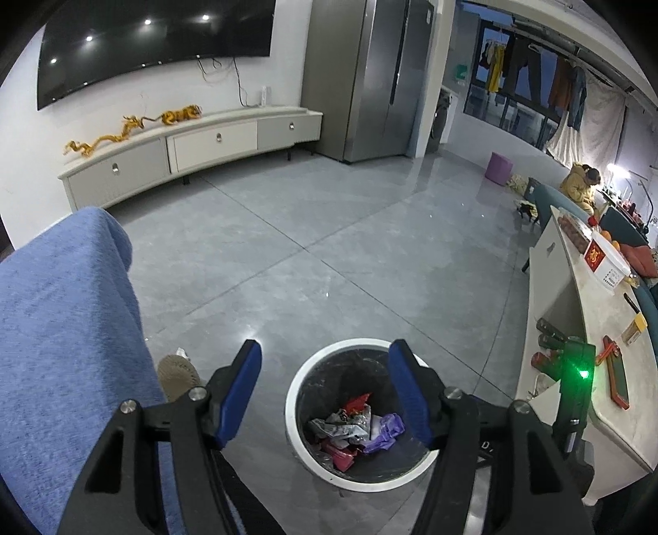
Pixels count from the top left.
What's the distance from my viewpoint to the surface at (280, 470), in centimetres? 43.8 cm
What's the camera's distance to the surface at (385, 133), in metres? 1.874 m
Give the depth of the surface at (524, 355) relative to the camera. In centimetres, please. 55.7 cm
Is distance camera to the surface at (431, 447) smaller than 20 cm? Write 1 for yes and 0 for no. 1
